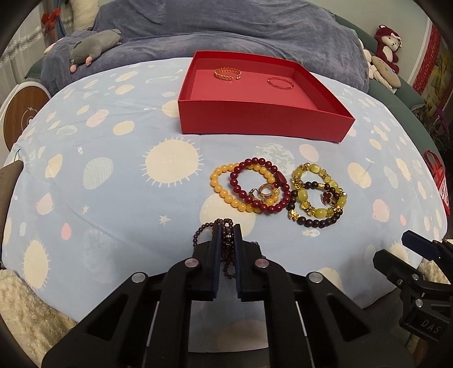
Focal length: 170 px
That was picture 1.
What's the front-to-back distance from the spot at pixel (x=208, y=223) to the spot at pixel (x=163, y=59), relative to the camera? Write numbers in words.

Fifty-two centimetres

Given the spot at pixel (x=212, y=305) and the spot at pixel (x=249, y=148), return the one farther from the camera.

The spot at pixel (x=249, y=148)

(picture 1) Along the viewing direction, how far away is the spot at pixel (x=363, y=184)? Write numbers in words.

Nineteen centimetres

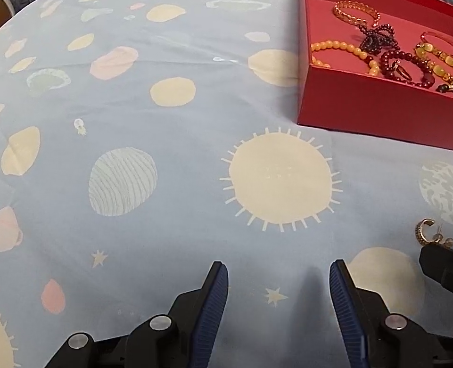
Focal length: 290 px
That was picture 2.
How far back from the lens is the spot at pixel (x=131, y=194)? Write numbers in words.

Sixteen centimetres

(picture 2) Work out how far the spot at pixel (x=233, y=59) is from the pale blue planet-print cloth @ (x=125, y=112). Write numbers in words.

Ten centimetres

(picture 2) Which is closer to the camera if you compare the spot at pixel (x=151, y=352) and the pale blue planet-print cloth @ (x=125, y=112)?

The spot at pixel (x=151, y=352)

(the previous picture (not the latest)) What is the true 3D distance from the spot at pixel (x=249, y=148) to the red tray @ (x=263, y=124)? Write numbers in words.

Four centimetres

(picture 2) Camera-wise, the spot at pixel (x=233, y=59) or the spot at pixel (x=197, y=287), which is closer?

The spot at pixel (x=197, y=287)

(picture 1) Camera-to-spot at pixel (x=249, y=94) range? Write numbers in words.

Twenty-eight centimetres

